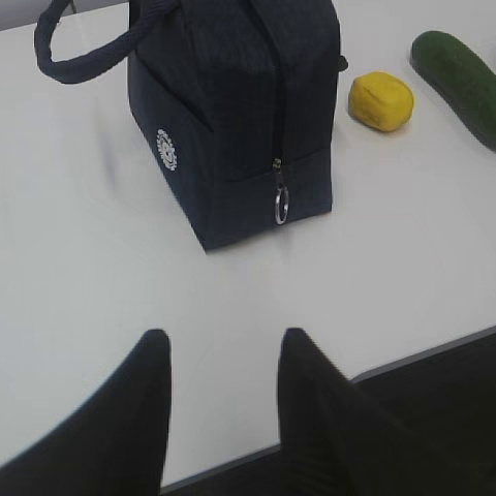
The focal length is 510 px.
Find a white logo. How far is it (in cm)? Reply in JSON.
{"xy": [164, 144], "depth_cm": 45.6}
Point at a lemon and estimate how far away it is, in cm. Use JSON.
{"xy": [380, 98], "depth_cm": 51.2}
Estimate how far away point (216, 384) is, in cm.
38.5
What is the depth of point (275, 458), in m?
0.37
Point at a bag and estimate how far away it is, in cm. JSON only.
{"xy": [233, 78], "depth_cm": 33.8}
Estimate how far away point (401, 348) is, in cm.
39.2
